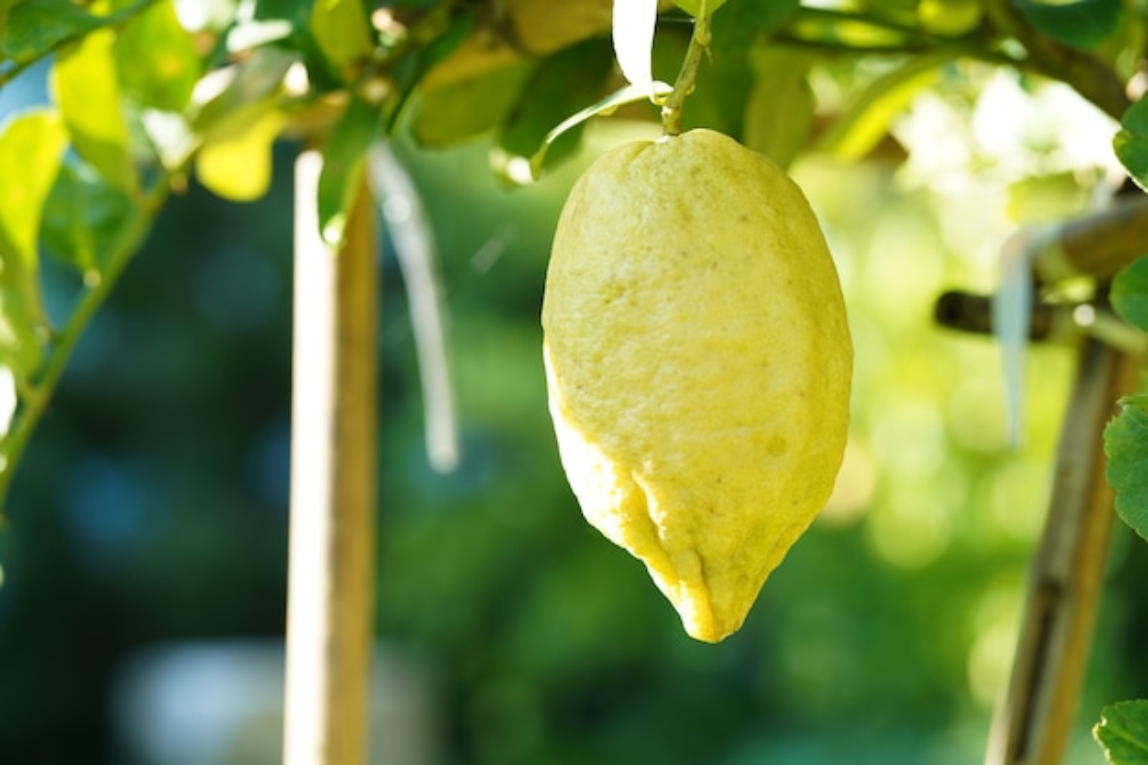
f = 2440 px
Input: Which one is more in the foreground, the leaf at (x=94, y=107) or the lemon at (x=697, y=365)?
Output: The lemon.
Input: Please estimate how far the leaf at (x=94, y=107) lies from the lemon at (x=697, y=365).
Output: About 13.4 inches.
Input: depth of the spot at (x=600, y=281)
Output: About 23.1 inches.
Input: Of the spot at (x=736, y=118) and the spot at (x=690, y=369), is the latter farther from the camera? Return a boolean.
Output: False
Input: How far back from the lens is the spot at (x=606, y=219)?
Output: About 23.3 inches.
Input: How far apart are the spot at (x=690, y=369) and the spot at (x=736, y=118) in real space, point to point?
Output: About 8.8 inches.
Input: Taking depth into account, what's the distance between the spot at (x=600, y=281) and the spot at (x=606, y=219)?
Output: About 0.6 inches.
